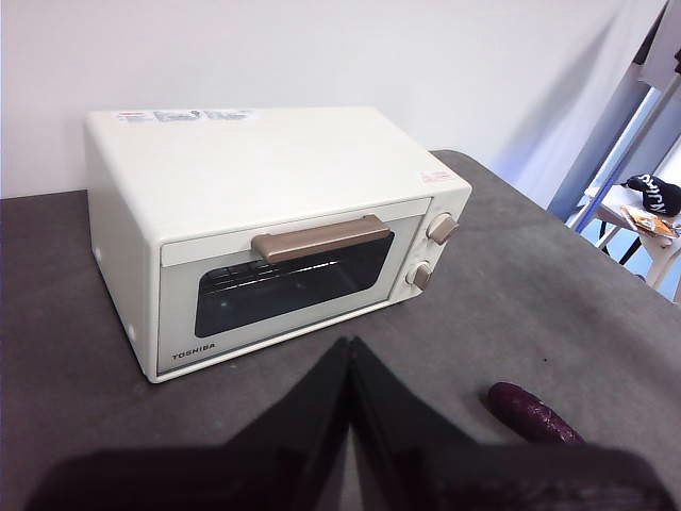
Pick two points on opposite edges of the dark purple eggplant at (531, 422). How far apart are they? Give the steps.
True size ≈ 4.3 cm
Opposite edges: (522, 435), (545, 405)
Apparent size = √((545 − 522)² + (435 − 405)²) = 38 px
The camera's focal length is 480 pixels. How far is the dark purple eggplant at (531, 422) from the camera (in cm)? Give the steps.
Distance = focal length × true size / apparent size = 480 × 4.3 / 38 = 54.3 cm
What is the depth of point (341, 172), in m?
0.497
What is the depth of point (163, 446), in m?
0.443
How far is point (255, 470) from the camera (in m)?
0.054
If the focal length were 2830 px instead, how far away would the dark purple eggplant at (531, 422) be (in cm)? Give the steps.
Distance = focal length × true size / apparent size = 2830 × 4.3 / 38 = 320.2 cm
